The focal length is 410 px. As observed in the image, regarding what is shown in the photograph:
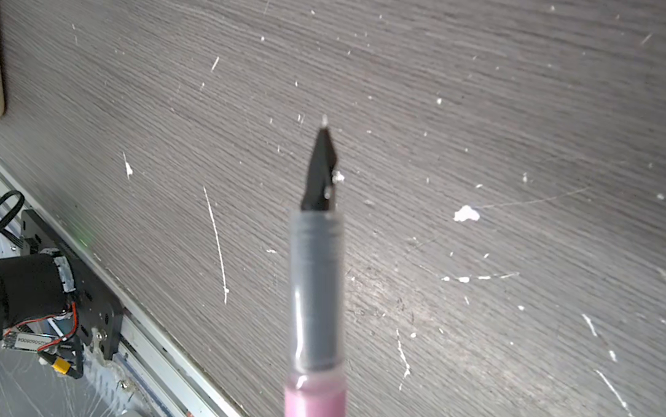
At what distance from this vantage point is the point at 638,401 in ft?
0.517

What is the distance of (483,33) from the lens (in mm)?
188

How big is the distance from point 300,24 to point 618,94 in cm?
15.4

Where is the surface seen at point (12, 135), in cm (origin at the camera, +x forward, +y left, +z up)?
(47.3, 36.6, 7.6)

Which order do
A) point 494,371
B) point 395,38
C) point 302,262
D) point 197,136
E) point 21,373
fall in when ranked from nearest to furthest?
point 302,262 < point 494,371 < point 395,38 < point 197,136 < point 21,373

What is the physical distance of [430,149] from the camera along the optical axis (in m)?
0.201

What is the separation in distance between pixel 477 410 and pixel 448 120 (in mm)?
129

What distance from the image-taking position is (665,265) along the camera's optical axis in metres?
0.154

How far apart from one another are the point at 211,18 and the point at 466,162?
0.612ft

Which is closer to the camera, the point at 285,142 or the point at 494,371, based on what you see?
the point at 494,371

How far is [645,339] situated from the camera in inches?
6.17

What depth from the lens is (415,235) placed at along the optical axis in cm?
20.7

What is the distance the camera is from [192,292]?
31.0 centimetres

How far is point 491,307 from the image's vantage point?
0.187 metres

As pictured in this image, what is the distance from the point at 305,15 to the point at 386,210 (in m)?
0.108

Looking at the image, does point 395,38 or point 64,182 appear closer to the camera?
point 395,38

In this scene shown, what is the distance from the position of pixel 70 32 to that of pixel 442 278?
14.91 inches

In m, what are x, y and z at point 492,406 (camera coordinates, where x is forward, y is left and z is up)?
(0.188, -0.075, -0.088)

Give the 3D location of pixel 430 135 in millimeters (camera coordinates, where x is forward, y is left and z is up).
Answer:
(202, -45, 30)

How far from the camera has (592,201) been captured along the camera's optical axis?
0.546ft

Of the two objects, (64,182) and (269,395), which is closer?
(269,395)

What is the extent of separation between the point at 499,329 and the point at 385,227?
0.234 ft

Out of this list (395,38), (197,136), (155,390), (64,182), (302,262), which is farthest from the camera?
(64,182)
